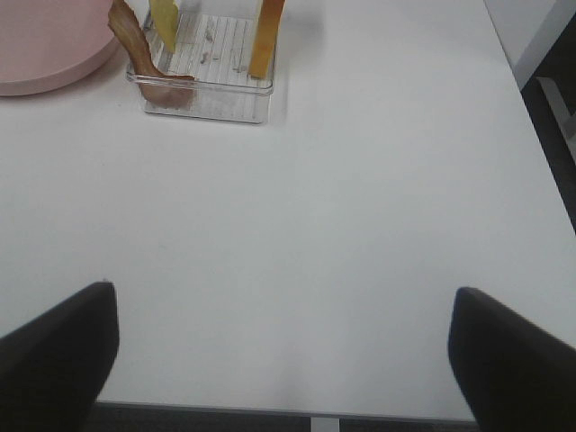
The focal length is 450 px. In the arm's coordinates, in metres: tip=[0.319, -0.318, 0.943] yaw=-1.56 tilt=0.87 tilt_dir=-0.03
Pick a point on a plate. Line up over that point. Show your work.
Plate: at (55, 40)
Where the gripper would land: (264, 397)
Gap right in the image ≈ -0.213 m
Gap up in the image ≈ 0.326 m
Image right, in the arm's axes = (cos(yaw), sin(yaw)) = (cos(-1.56), sin(-1.56)) = (0.011, -1.000)
Image up, in the arm's axes = (-sin(yaw), cos(yaw)) = (1.000, 0.011)
Move = gap right · image right + gap up · image up = -0.213 · (0.011, -1.000) + 0.326 · (1.000, 0.011) = (0.324, 0.217) m
Target = tip + move = (0.319, -0.318) + (0.324, 0.217) = (0.643, -0.101) m
Length of the move = √(0.324² + 0.217²) = 0.390 m
Lined up to begin with (within 0.02 m)? 0.390 ≥ 0.02, so no
